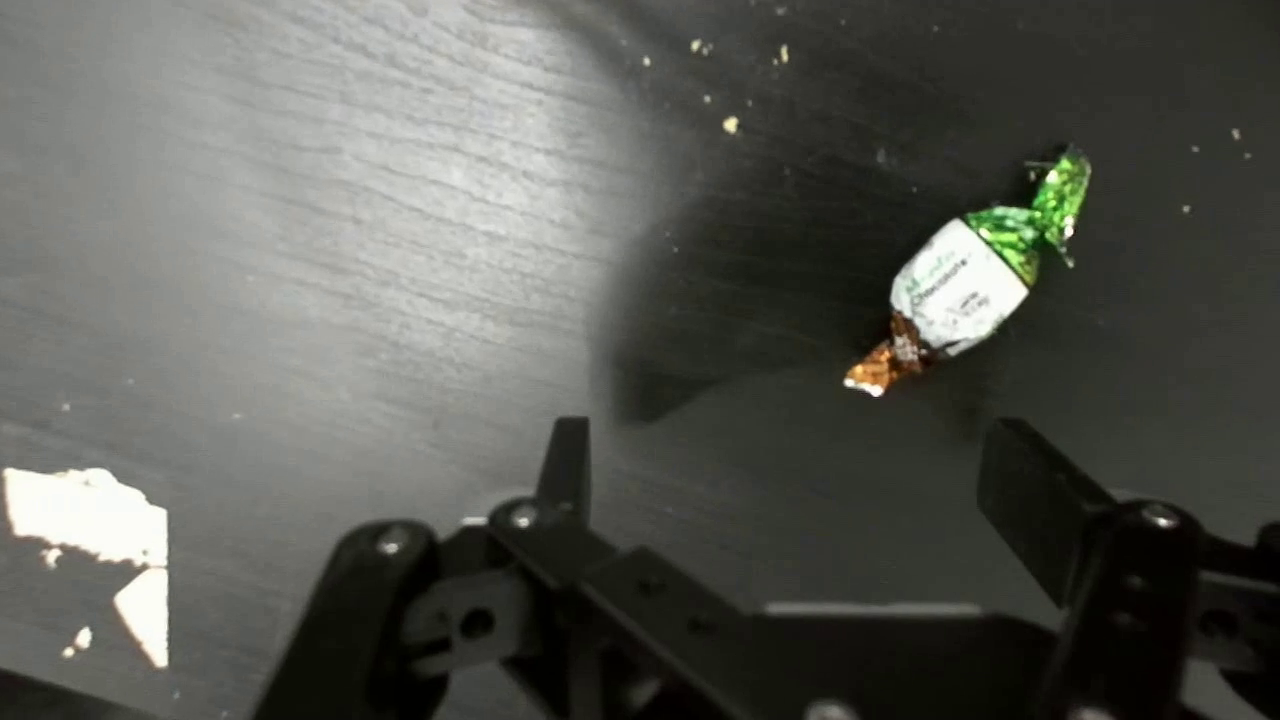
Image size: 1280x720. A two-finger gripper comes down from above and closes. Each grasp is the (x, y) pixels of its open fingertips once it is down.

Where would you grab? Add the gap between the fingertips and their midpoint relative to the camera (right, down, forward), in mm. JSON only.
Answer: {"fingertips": [[876, 212], [1023, 337]], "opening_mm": 43, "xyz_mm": [64, -18, 153]}

